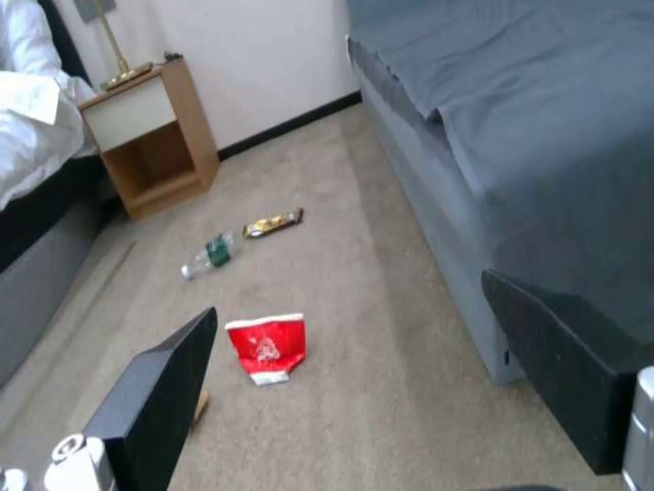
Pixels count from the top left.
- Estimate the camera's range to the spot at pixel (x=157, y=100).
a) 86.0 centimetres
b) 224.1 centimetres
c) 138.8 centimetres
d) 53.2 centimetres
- c)
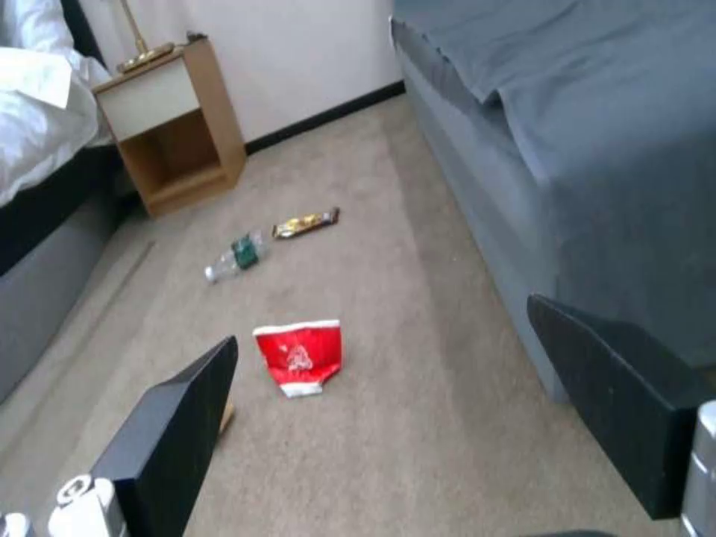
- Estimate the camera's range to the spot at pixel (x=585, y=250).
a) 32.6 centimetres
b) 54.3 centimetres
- a)
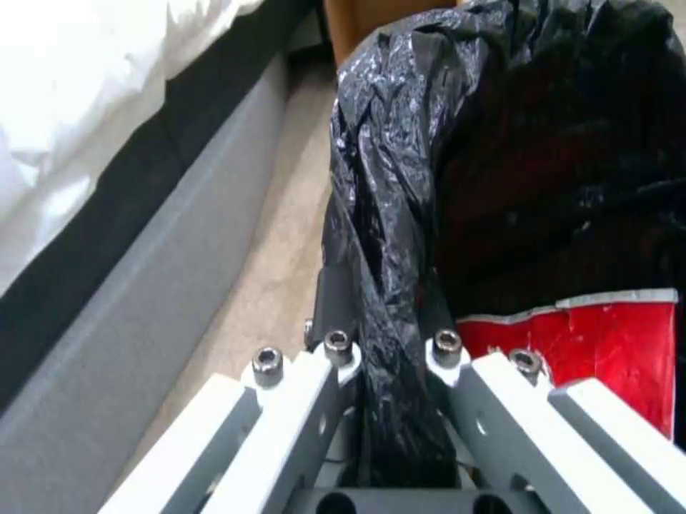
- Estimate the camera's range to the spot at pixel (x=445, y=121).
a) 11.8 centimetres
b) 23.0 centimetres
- a)
